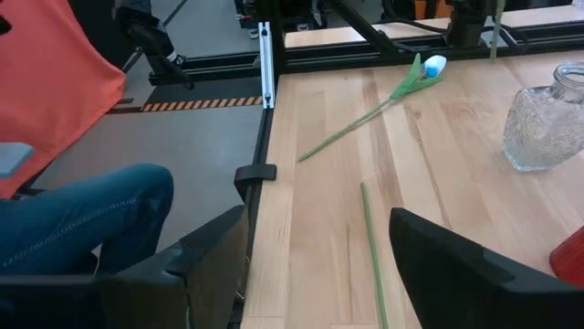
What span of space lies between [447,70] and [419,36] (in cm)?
10.7

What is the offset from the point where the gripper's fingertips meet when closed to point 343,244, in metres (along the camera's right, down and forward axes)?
(0.046, 0.072, 0.231)

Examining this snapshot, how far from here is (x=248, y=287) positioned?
0.321 m

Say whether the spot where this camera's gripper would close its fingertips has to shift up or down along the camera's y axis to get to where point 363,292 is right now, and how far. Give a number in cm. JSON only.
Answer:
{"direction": "down", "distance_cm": 11.2}

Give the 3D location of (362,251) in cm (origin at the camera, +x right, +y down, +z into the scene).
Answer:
(7.7, 9.6, 33.2)

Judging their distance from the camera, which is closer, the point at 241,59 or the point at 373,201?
the point at 373,201

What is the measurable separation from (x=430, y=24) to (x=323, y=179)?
1.582ft

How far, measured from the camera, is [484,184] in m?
0.369

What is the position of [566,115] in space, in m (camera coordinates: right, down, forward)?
(0.281, -0.052, 0.302)

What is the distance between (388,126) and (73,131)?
2.134m

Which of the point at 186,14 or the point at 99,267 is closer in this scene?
the point at 99,267

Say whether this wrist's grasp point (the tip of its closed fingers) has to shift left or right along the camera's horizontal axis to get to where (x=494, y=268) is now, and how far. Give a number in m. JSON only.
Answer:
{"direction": "right", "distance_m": 0.033}

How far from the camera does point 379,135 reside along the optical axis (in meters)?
0.448

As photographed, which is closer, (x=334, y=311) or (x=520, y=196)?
(x=334, y=311)

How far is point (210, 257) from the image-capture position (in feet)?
0.222

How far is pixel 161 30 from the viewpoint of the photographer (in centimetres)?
55.7

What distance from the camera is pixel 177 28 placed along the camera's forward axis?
9.282 feet

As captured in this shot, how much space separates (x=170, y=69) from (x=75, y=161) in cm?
157.3

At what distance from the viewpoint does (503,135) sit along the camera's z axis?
16.47 inches

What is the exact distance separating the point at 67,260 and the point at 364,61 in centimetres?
70.8

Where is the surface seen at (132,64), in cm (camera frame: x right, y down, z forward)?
(-137.3, -86.3, 249.2)

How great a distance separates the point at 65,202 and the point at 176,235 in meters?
0.759

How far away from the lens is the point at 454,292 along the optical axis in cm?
7.0

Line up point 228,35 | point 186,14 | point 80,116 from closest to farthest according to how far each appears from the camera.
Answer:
point 80,116 < point 228,35 < point 186,14

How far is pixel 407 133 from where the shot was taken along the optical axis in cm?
44.3

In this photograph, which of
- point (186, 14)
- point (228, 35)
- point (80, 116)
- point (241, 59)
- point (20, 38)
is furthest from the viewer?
point (186, 14)

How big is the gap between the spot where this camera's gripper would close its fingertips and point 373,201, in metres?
0.280
